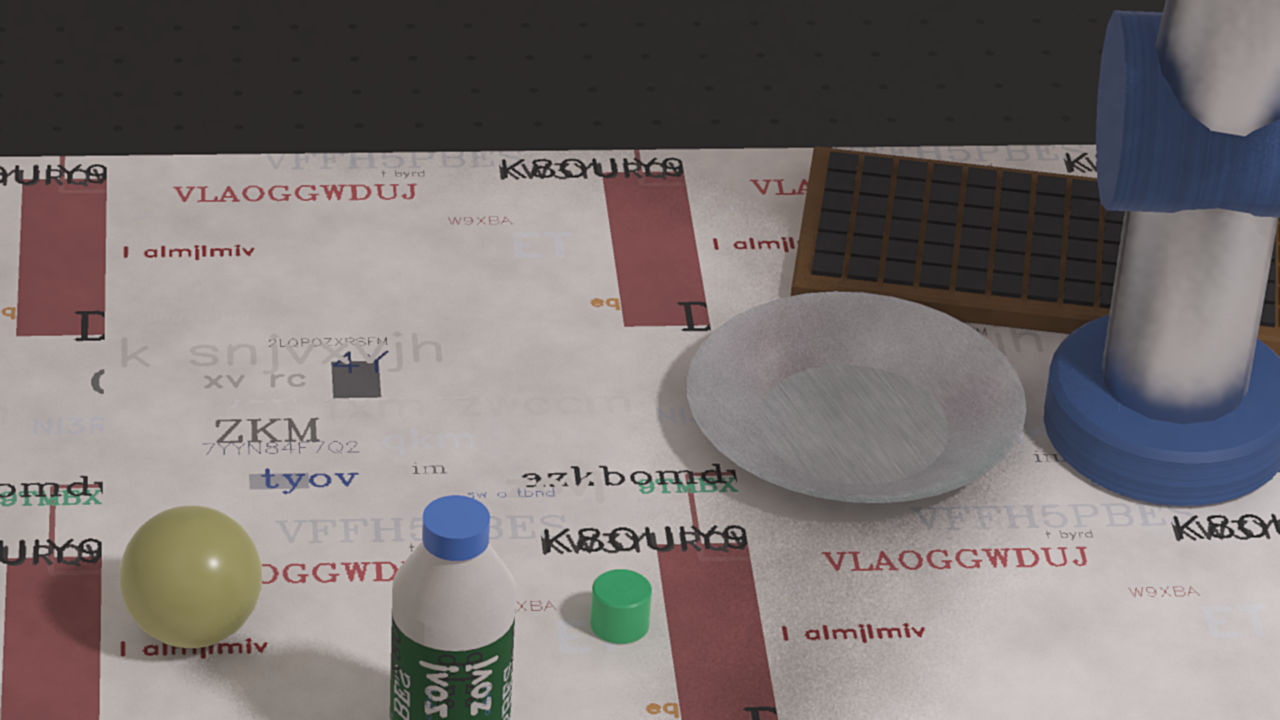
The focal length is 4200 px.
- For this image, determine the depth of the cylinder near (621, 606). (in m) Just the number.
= 2.0
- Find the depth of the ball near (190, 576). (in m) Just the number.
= 1.9
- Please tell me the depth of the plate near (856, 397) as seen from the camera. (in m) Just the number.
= 2.2
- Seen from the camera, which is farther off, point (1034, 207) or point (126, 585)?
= point (1034, 207)
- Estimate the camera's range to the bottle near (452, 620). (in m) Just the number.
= 1.9
